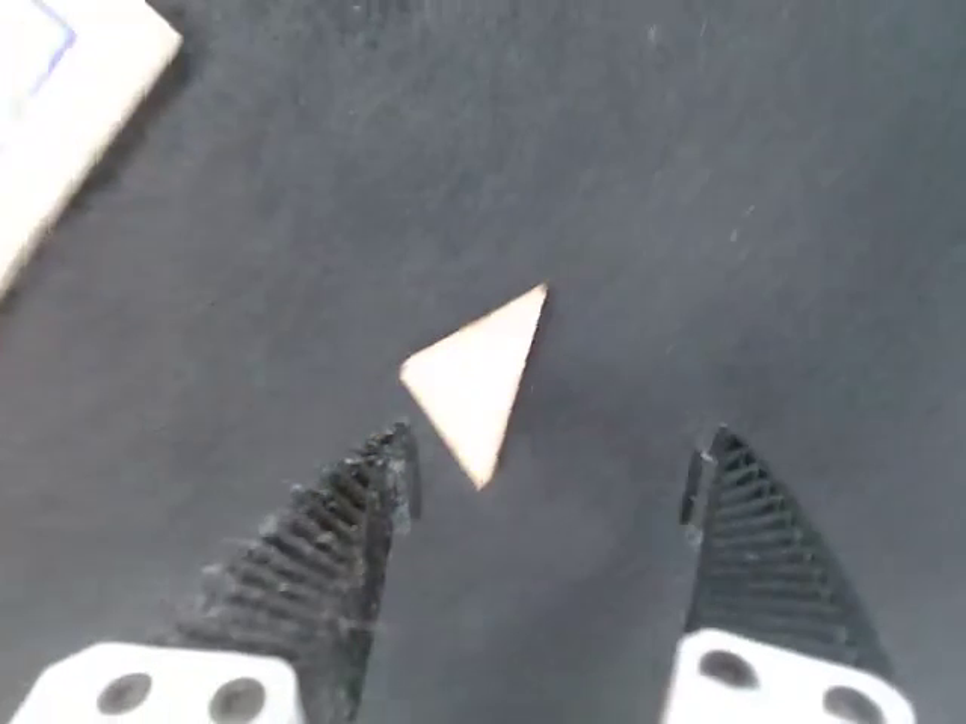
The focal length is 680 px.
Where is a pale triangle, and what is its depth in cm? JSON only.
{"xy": [476, 380], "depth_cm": 16.0}
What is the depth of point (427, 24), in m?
0.132
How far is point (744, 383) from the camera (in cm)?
17.1
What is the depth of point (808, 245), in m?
0.161
